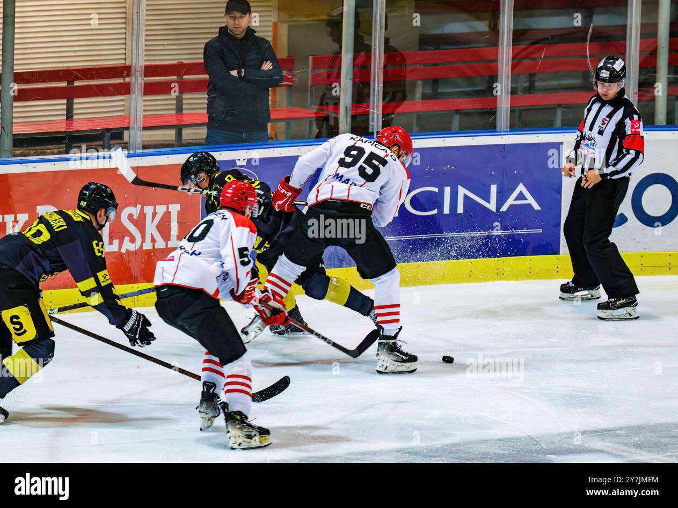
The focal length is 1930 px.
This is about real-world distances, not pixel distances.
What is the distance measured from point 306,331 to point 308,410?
3.22 feet

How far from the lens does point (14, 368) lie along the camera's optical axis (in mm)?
7823

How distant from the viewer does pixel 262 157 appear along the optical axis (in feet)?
43.3

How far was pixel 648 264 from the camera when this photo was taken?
14.5 metres

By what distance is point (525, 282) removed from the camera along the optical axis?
14.2 m

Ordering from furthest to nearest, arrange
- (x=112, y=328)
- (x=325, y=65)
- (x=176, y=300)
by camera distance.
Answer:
(x=325, y=65) → (x=112, y=328) → (x=176, y=300)

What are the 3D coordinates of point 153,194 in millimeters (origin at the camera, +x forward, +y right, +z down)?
(12538, -1201, -383)

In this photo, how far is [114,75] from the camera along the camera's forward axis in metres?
12.6

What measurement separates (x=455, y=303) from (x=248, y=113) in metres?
1.94

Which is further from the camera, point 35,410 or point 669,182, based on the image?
point 669,182

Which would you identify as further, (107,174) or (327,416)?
(107,174)

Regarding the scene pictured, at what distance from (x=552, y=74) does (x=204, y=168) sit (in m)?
4.64

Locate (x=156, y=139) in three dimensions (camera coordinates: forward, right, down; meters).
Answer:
(12.81, -1.21, -0.76)

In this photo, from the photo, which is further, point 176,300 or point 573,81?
point 573,81

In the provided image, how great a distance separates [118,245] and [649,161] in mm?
4231

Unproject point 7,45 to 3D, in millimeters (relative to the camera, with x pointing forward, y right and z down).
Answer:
(11966, -2050, -1292)

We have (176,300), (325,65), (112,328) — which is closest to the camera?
(176,300)

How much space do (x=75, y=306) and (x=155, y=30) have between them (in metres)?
3.42

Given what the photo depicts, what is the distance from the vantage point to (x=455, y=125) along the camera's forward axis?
14384mm

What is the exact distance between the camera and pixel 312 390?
30.3 ft

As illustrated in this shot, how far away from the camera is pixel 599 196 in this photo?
12.2 meters

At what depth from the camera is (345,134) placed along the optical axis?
1019cm

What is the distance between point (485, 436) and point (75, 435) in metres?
1.66
